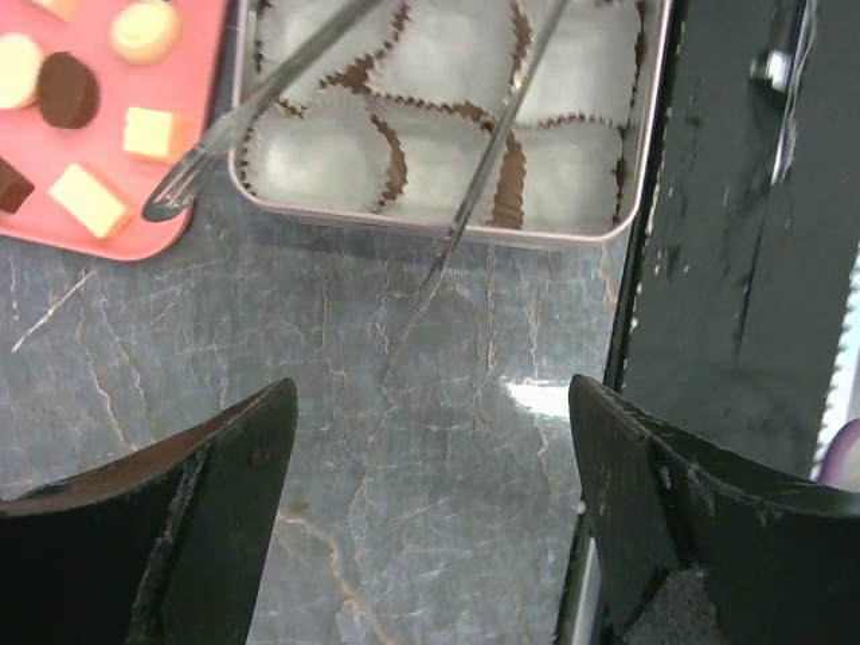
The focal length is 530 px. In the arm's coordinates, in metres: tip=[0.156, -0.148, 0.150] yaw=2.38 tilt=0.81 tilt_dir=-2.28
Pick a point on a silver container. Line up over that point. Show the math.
Silver container: pixel (539, 241)
Going straight down, the gripper lands at: (447, 340)
Offset right in the picture ≈ 0.044 m
Offset up in the picture ≈ 0.051 m
Picture right, in the arm's axes = (cos(yaw), sin(yaw)) = (cos(2.38), sin(2.38)) = (-0.724, 0.690)
Picture up, in the arm's axes = (-sin(yaw), cos(yaw)) = (-0.690, -0.724)
Move = offset right × picture right + offset up × picture up = 0.044 × (-0.724, 0.690) + 0.051 × (-0.690, -0.724) = (-0.067, -0.007) m
New position = tip + move = (0.156, -0.148) + (-0.067, -0.007) = (0.089, -0.155) m
Length of the move = √((-0.067)² + (-0.007)²) = 0.067 m
Already lined up (within 0.02 m)? 0.067 ≥ 0.02, so no
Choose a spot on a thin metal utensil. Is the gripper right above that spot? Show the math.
Thin metal utensil: pixel (180, 187)
Going straight down, the gripper lands at: (447, 340)
Offset right in the picture ≈ -0.103 m
Offset up in the picture ≈ 0.069 m
Picture right, in the arm's axes = (cos(yaw), sin(yaw)) = (cos(2.38), sin(2.38)) = (-0.724, 0.690)
Picture up, in the arm's axes = (-sin(yaw), cos(yaw)) = (-0.690, -0.724)
Move = offset right × picture right + offset up × picture up = -0.103 × (-0.724, 0.690) + 0.069 × (-0.690, -0.724) = (0.027, -0.121) m
New position = tip + move = (0.156, -0.148) + (0.027, -0.121) = (0.183, -0.269) m
Length of the move = √(0.027² + (-0.121)²) = 0.124 m
Lined up (within 0.02 m)? 0.124 ≥ 0.02, so no
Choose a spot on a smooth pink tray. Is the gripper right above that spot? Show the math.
Smooth pink tray: pixel (178, 83)
Going straight down, the gripper lands at: (447, 340)
Offset right in the picture ≈ -0.145 m
Offset up in the picture ≈ 0.139 m
Picture right, in the arm's axes = (cos(yaw), sin(yaw)) = (cos(2.38), sin(2.38)) = (-0.724, 0.690)
Picture up, in the arm's axes = (-sin(yaw), cos(yaw)) = (-0.690, -0.724)
Move = offset right × picture right + offset up × picture up = -0.145 × (-0.724, 0.690) + 0.139 × (-0.690, -0.724) = (0.009, -0.201) m
New position = tip + move = (0.156, -0.148) + (0.009, -0.201) = (0.165, -0.349) m
Length of the move = √(0.009² + (-0.201)²) = 0.201 m
Lined up (within 0.02 m)? 0.201 ≥ 0.02, so no
